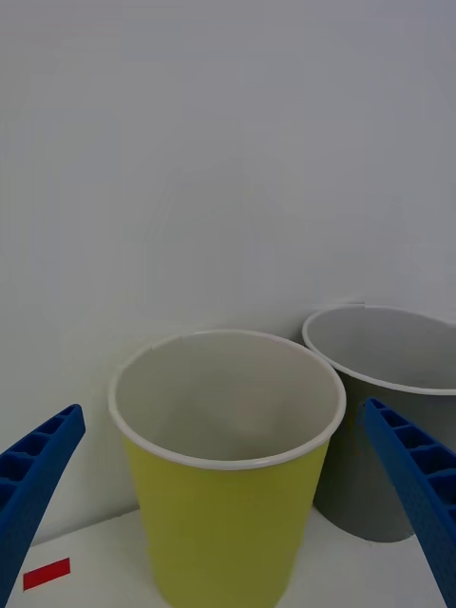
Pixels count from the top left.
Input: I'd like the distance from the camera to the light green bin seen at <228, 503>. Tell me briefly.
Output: 26.9 cm, roughly.
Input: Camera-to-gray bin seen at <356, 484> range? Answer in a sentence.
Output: That's 41.9 cm.
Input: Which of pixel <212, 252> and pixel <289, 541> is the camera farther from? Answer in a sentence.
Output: Pixel <212, 252> is farther.
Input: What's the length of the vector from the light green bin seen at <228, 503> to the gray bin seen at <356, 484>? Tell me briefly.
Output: Estimated: 21.7 cm.
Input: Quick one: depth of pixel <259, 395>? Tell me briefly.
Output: 42.1 cm.
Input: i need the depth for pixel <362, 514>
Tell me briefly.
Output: Roughly 43.0 cm.
